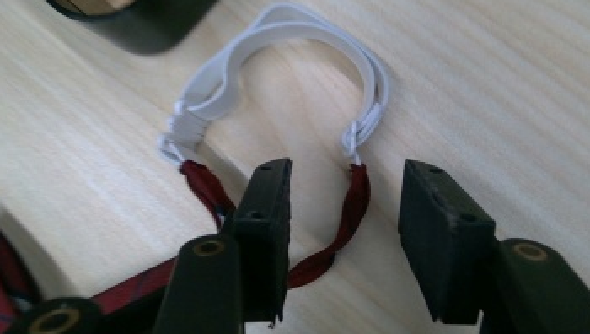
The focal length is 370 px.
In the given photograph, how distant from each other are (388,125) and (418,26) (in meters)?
0.04

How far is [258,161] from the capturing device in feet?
0.42

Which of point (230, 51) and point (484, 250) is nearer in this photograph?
point (484, 250)

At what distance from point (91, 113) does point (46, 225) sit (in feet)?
0.14

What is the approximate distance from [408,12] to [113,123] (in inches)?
4.41

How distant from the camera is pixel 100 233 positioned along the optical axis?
13.2 centimetres

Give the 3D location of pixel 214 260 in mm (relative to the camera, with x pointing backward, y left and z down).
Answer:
(-65, 14, 16)

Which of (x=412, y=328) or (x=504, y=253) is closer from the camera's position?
(x=504, y=253)

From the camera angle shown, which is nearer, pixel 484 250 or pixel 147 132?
pixel 484 250

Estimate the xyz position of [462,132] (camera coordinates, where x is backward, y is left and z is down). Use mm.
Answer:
(-121, -57, -12)

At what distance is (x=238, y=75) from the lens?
130mm

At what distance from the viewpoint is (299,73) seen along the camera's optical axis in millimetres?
128

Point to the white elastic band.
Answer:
[290, 34]

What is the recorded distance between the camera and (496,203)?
11.9cm

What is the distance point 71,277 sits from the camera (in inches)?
5.21

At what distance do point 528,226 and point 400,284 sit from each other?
4.6 centimetres

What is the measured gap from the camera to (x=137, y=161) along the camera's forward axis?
0.434 ft

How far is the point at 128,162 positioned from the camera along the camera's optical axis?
13.3 cm
